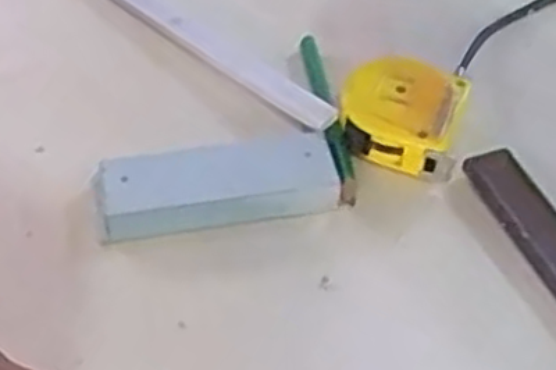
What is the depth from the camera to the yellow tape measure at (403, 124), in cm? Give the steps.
Edge pixels: (339, 94), (458, 128)
Physical size parallel to the image plane: about 6.7 cm
Size in the image = sqrt((458 - 339)^2 + (128 - 94)^2) = 124 px
Focal length: about 910 px
Distance = focal length * physical size / size in the image = 910 * 6.7 / 124 = 49.2 cm
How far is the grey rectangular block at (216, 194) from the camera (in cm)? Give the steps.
Edge pixels: (96, 203), (336, 169)
Physical size parallel to the image plane: about 12.5 cm
Size in the image = sqrt((336 - 96)^2 + (203 - 169)^2) = 242 px
Distance = focal length * physical size / size in the image = 910 * 12.5 / 242 = 47.0 cm
